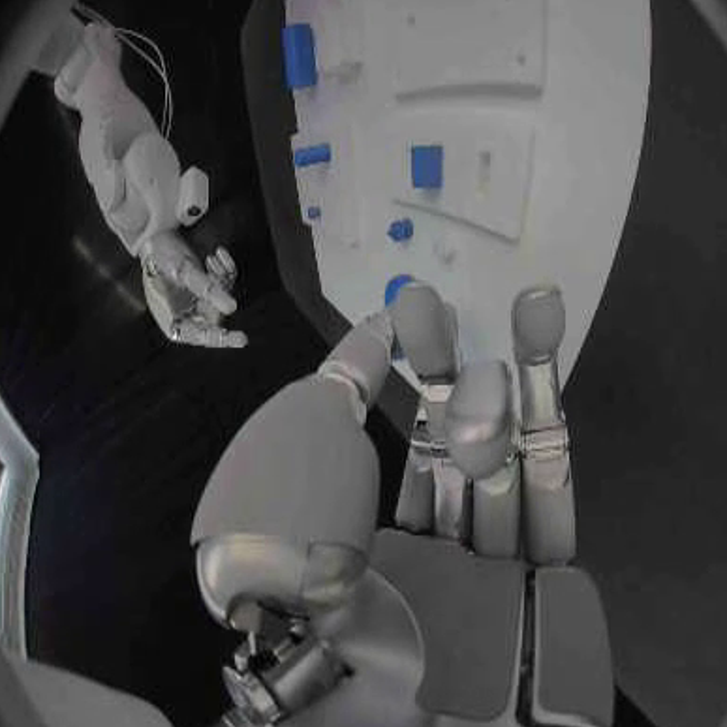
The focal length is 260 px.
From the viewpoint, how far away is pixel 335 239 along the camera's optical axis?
1.058 ft

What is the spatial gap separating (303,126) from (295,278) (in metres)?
0.326

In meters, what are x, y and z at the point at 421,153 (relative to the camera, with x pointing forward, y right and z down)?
(0.130, 0.032, -0.101)

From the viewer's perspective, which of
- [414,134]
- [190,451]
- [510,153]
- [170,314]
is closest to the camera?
[510,153]

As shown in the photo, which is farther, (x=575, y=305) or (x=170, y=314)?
(x=170, y=314)

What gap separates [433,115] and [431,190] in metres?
0.042

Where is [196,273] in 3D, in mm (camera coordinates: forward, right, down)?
(241, -182, -80)

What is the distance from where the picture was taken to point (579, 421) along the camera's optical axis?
12.8cm

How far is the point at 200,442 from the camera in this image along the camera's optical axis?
2.468ft

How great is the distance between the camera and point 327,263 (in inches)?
14.86

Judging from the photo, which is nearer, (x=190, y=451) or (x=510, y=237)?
(x=510, y=237)

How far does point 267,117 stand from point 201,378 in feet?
2.849

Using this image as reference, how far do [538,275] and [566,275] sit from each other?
17mm

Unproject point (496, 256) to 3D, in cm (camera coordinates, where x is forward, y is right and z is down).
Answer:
(14.0, 8.2, -5.5)

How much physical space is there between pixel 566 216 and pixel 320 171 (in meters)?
0.256

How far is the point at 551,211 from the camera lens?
10.0cm

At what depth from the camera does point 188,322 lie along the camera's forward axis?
0.289 metres

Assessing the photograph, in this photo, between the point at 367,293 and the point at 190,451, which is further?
the point at 190,451

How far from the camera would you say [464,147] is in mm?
120

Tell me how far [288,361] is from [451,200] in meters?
0.876

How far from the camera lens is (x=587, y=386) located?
0.381 ft

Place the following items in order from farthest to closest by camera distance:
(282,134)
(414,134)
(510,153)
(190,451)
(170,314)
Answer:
(190,451)
(282,134)
(170,314)
(414,134)
(510,153)

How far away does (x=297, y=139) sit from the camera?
283mm
